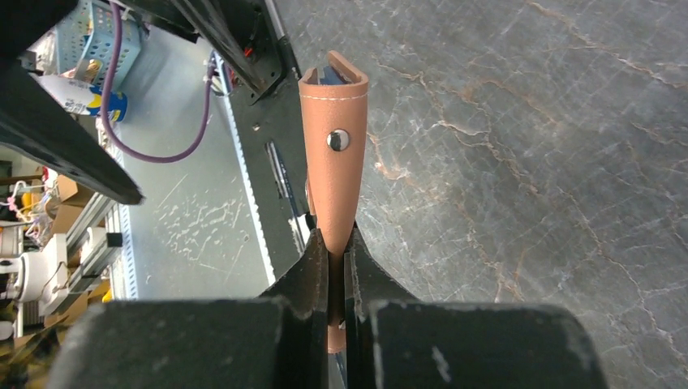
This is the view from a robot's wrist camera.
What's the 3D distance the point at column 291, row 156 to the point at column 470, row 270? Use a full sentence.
Between the point at column 291, row 156 and the point at column 470, row 270, the distance is 21.9 cm.
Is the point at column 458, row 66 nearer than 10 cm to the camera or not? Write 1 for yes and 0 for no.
0
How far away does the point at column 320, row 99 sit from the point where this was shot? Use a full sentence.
Along the camera's viewing axis, the point at column 320, row 99 is 9.8 cm out.
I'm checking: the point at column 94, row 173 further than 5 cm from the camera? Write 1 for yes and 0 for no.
1
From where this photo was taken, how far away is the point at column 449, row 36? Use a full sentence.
The distance from the camera to the point at column 449, row 36 is 27.7 cm.
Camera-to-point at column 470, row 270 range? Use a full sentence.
From the viewpoint of this photo, the point at column 470, row 270 is 25.3 cm away.
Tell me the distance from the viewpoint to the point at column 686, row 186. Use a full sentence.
From the viewpoint of this photo, the point at column 686, row 186 is 18.5 cm away.
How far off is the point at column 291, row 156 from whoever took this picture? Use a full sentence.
Along the camera's viewing axis, the point at column 291, row 156 is 38.2 cm out.
